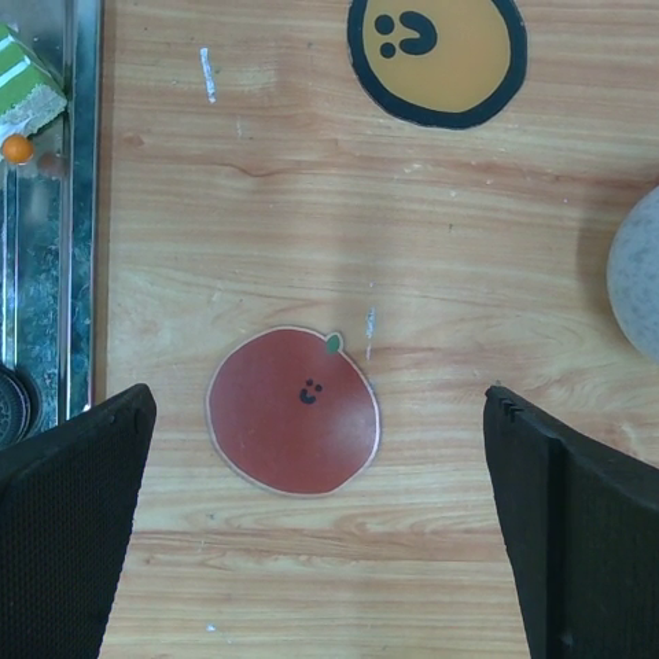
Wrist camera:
Query: Would you say the red coaster at <294, 415> is wider than 2 inches? Answer yes or no.
Result: yes
Query: Determine the distance from the yellow smiley coaster at <435, 48> to the red coaster at <294, 415>. (in inches) Round it.
Result: 8 inches
Query: Give me the depth of the yellow smiley coaster at <435, 48>. (in inches) Round it.
Result: 11 inches
